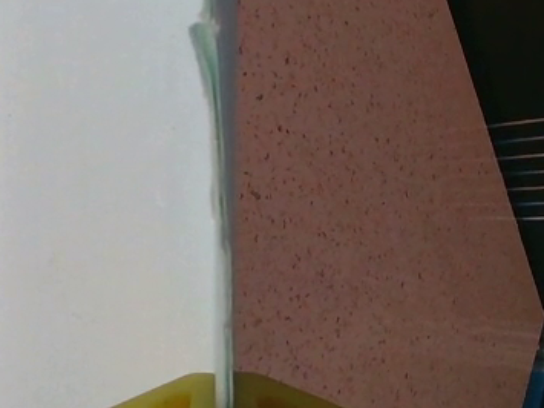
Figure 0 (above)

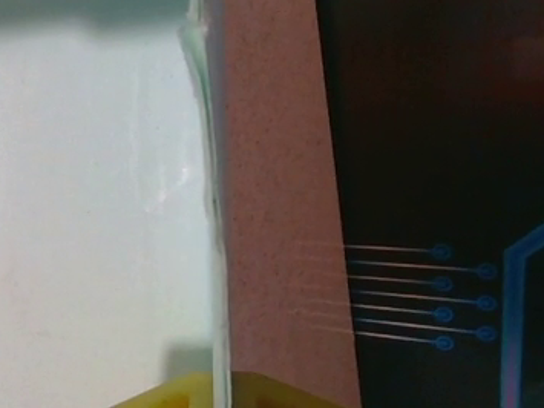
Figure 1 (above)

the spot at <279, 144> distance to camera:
414 millimetres.
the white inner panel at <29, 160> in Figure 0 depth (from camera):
111 millimetres.
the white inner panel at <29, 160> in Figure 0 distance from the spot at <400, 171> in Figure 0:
322 millimetres.
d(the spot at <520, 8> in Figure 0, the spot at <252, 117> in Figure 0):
311 millimetres.
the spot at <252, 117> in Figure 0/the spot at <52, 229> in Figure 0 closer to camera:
The spot at <52, 229> in Figure 0.
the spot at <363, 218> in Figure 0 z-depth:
364 millimetres.
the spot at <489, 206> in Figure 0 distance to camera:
539 millimetres.
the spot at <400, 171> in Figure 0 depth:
405 millimetres.
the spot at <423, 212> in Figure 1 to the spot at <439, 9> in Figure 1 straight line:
185 millimetres.
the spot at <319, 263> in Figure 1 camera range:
513 millimetres.
